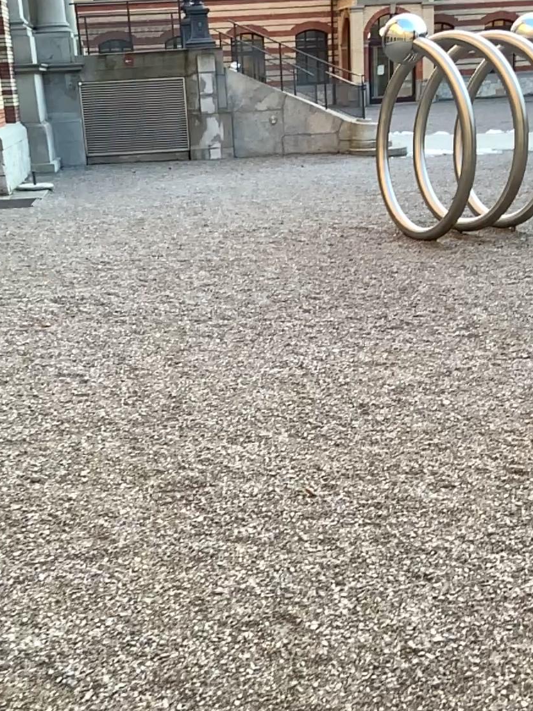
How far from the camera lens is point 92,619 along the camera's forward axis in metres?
3.20

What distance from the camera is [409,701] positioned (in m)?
2.70

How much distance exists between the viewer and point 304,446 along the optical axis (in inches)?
183

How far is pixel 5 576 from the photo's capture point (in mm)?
3521

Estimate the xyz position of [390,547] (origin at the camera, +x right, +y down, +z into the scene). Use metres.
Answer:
(0.45, 0.69, 3.63)

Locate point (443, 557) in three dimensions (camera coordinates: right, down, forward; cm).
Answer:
(62, 71, 354)

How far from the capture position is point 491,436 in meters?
4.67

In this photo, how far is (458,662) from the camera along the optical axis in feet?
9.43

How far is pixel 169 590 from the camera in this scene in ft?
11.1

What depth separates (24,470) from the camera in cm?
450

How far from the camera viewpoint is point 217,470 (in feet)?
14.5

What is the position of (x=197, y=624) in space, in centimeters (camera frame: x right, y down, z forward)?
(-21, 84, 315)
